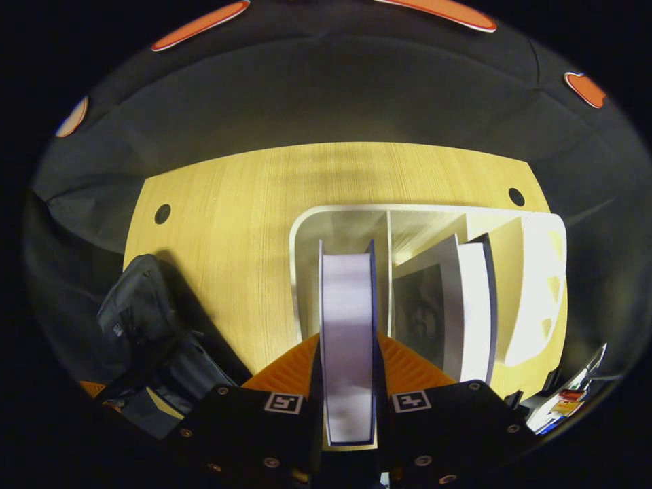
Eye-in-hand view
Please tell me the depth of pixel (339, 369) as seen from the camera. Answer in a sentence.
I'd estimate 4 inches.
Please tell me the depth of pixel (341, 138) as seen from the camera. Answer in a sentence.
I'd estimate 16 inches.
Please tell me the depth of pixel (263, 99) as seen from the camera. Answer in a sentence.
I'd estimate 10 inches.
Please tell me the depth of pixel (495, 233) as seen from the camera. Answer in a sentence.
I'd estimate 9 inches.
